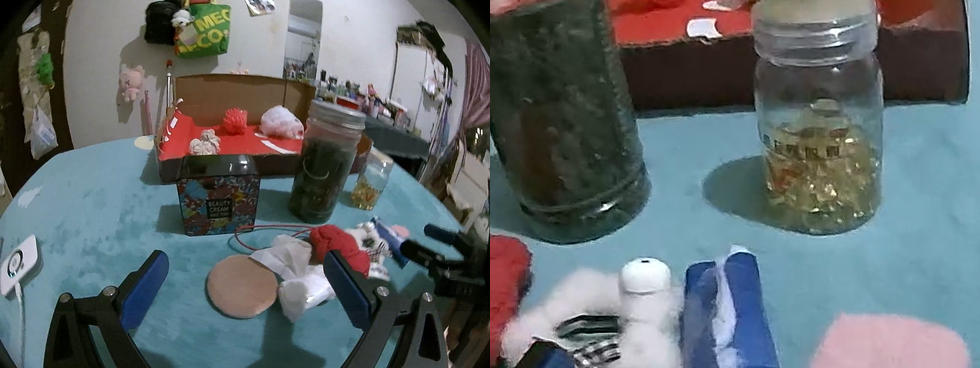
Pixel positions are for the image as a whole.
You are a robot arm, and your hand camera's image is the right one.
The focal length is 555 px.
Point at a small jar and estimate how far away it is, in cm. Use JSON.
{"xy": [818, 126], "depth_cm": 16.9}
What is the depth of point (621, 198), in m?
0.20
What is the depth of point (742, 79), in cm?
25.7
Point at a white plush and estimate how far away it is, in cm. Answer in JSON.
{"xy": [631, 342], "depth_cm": 14.1}
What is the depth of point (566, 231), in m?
0.20
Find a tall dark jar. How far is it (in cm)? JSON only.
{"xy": [548, 72], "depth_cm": 16.2}
